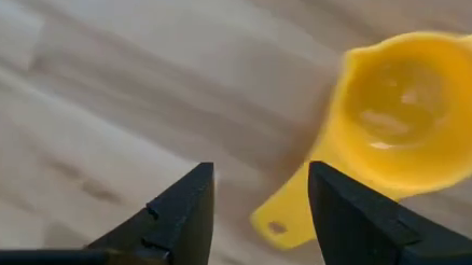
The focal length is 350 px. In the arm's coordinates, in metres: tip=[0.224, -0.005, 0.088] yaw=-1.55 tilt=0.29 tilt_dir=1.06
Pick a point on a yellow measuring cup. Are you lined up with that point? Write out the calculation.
Yellow measuring cup: at (414, 130)
Spot straight below the gripper: (294, 112)
Offset right in the image: about 0.064 m
Offset up in the image: about -0.006 m
Image right, in the arm's axes = (cos(yaw), sin(yaw)) = (cos(-1.55), sin(-1.55)) = (0.021, -1.000)
Image up, in the arm's axes = (-sin(yaw), cos(yaw)) = (1.000, 0.021)
Move = offset right * image right + offset up * image up = 0.064 * (0.021, -1.000) + (-0.006) * (1.000, 0.021) = (-0.005, -0.064) m
Target = tip + move = (0.224, -0.005) + (-0.005, -0.064) = (0.219, -0.069) m
Distance to move = sqrt((-0.005)^2 + (-0.064)^2) = 0.064 m
Lined up (within 0.02 m)? 0.064 >= 0.02, so no
